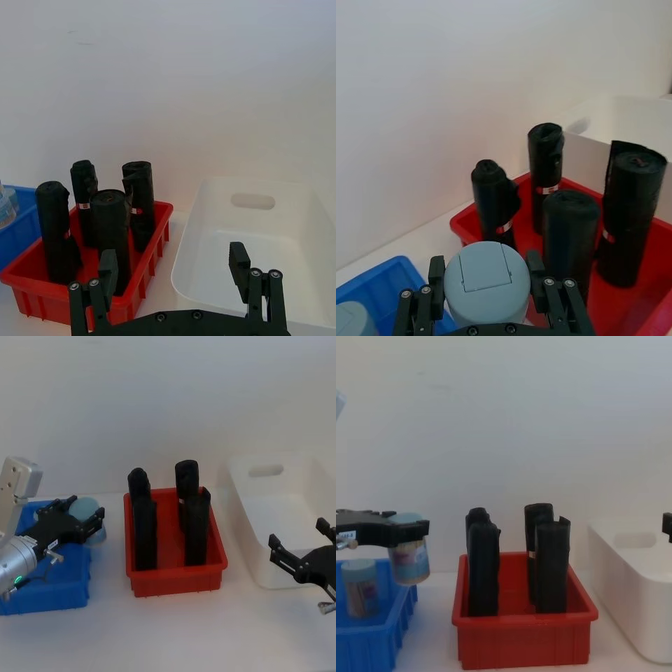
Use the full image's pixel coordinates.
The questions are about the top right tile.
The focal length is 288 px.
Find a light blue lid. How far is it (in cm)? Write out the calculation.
Pixel: (486, 282)
Opposite edges: (444, 286), (530, 279)
Apparent span = sqrt((530 - 444)^2 + (286 - 279)^2) = 86 px
True span ≈ 5.0 cm
Depth = focal length * true span / apparent span = 288 * 5.0 / 86 = 16.7 cm
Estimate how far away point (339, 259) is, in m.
0.412
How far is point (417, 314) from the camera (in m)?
0.149
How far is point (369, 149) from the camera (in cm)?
37.7
